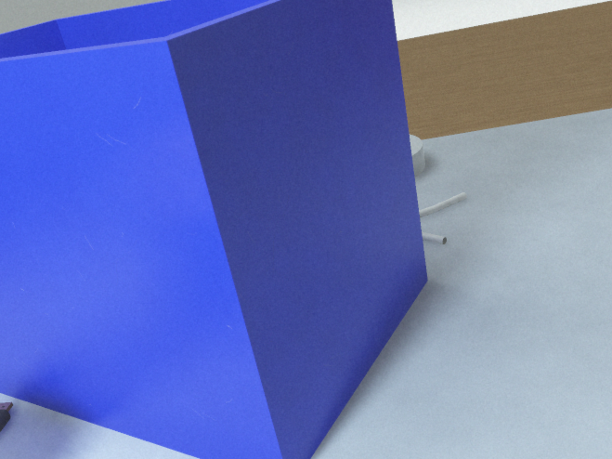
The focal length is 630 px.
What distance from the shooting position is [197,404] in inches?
12.60

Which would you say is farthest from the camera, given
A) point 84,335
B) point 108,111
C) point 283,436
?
point 84,335

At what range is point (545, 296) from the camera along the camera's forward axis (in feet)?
1.366

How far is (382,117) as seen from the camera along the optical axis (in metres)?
0.377

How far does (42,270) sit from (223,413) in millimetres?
123

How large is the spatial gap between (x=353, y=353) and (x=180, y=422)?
0.338 feet

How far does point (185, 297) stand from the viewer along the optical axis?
28.4cm

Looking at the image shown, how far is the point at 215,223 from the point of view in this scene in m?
0.252

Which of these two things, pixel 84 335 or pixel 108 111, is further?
pixel 84 335

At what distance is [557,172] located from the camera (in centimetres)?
58.9

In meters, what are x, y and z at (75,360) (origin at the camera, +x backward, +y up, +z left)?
(-0.362, -0.076, 0.133)

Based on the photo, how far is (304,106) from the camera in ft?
0.989

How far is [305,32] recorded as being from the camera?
298 mm

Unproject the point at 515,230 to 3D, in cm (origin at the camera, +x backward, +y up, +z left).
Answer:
(-50.4, -0.1, -16.8)

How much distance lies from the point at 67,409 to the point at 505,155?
477 mm

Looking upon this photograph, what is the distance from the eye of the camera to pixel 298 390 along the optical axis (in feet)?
1.029

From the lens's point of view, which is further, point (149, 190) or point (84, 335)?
point (84, 335)

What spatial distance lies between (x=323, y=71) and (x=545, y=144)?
0.419 meters

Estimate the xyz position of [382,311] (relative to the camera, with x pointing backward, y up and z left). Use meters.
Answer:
(-0.395, -0.052, -0.048)

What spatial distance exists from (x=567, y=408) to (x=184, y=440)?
20.4 centimetres

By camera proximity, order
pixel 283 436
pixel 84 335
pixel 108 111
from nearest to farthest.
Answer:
pixel 108 111
pixel 283 436
pixel 84 335

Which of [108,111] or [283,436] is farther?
[283,436]

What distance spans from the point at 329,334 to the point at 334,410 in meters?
0.045
